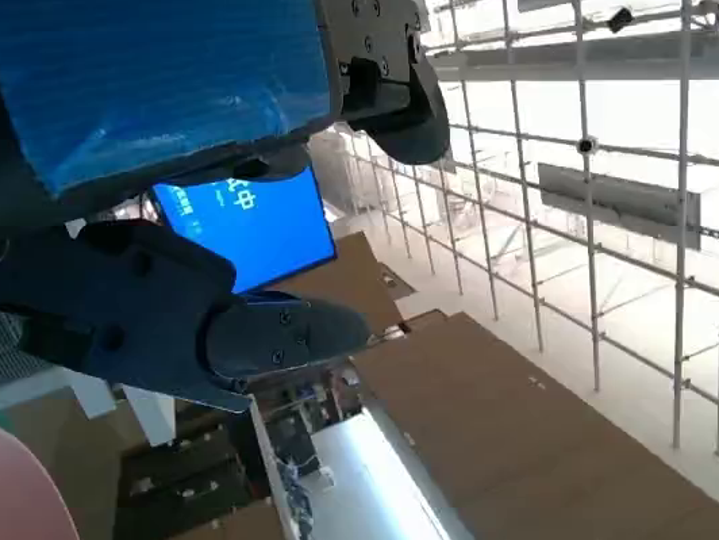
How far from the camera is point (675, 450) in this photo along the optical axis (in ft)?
8.468

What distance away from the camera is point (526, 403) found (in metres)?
2.535

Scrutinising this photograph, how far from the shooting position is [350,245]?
2.923m

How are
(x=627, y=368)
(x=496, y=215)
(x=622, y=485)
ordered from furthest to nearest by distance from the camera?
(x=496, y=215) → (x=627, y=368) → (x=622, y=485)

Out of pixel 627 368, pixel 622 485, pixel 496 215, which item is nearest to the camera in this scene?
pixel 622 485

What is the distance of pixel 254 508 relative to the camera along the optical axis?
236.1 centimetres

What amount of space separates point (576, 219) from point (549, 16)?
123.8 centimetres

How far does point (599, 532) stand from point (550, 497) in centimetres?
20.4

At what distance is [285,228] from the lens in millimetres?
1086

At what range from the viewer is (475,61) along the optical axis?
380.8cm

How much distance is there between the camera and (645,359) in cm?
295.8

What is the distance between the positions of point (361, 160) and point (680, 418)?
11.646 feet

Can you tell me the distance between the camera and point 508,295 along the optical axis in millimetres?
3989

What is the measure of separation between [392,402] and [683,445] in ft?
4.625

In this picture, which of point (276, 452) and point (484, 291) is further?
point (484, 291)

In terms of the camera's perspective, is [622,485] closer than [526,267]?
Yes

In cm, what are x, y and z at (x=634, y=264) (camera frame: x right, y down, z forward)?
(157.2, -3.0, 306.6)

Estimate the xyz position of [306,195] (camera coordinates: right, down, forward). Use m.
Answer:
(-0.110, -0.152, 1.086)

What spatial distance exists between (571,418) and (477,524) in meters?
0.709

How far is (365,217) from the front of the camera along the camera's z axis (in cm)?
540.2

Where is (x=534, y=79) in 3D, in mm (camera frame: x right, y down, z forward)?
(1078, -1176, 3296)

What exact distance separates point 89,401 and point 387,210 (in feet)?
14.420

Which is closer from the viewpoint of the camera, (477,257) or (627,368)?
(627,368)
